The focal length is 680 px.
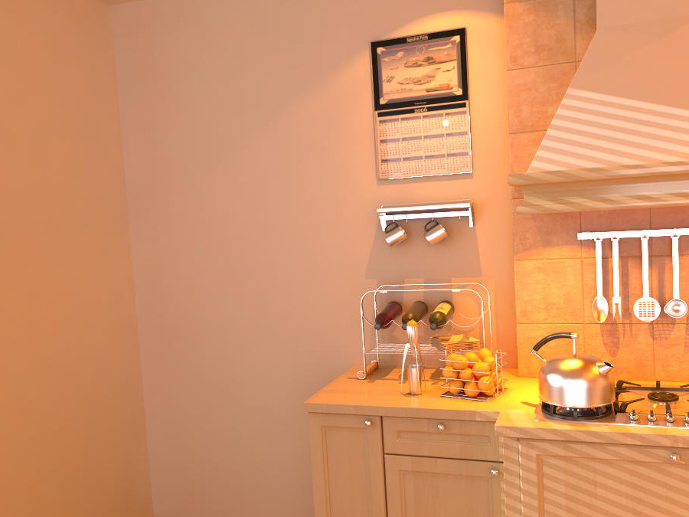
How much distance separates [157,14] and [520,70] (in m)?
1.81

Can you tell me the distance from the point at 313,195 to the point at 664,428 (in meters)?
1.75

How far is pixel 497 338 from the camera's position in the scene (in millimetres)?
2927

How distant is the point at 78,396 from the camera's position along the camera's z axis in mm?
3110

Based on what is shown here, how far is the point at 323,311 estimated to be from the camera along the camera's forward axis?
3186 mm

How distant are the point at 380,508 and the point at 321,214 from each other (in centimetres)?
132

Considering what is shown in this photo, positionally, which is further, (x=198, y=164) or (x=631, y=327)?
(x=198, y=164)

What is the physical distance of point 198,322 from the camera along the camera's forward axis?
11.2ft

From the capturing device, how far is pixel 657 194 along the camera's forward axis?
2073mm

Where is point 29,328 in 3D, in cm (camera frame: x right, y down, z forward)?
(-134, 30, 285)

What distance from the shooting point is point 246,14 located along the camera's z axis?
319cm

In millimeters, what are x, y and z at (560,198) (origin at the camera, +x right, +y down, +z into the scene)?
(684, -189, 2168)

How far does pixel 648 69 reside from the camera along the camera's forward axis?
87.0 inches

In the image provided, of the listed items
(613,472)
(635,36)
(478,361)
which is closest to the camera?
(613,472)

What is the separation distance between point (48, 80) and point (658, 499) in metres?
2.89

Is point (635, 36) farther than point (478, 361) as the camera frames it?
No

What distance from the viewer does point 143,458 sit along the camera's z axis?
355 centimetres

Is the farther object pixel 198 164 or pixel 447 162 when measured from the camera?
pixel 198 164

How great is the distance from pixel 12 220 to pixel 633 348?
253 centimetres

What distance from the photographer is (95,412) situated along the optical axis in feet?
10.5

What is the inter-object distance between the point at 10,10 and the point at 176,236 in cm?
123

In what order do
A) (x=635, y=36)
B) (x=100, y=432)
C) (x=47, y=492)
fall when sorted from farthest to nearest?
(x=100, y=432) > (x=47, y=492) > (x=635, y=36)

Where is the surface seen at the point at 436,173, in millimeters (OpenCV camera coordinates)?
(399, -367, 2953)
